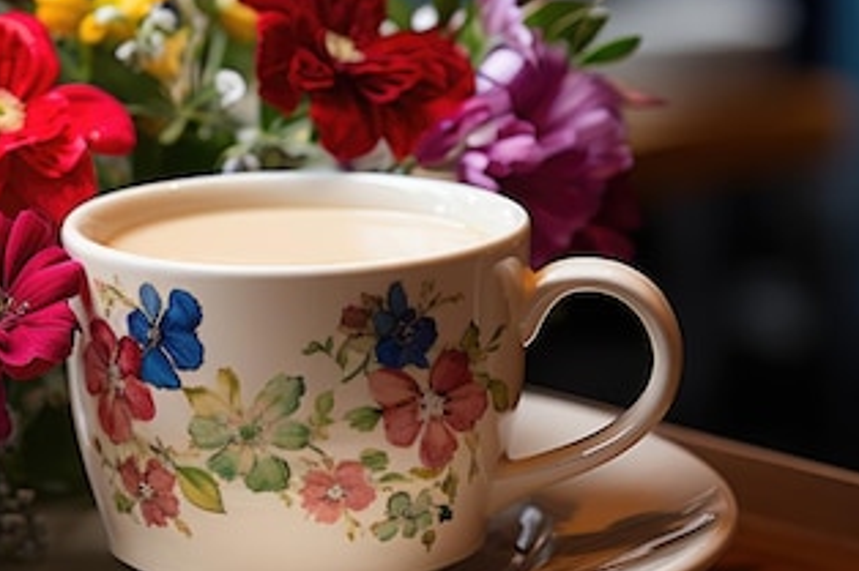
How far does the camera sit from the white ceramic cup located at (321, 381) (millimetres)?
633 millimetres

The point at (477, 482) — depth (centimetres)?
66.0 centimetres

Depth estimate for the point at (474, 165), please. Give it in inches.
28.1 inches

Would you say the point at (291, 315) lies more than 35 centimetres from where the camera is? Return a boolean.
true

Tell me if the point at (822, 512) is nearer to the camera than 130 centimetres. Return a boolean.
true

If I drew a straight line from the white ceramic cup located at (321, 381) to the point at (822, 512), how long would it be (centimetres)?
14.8 centimetres

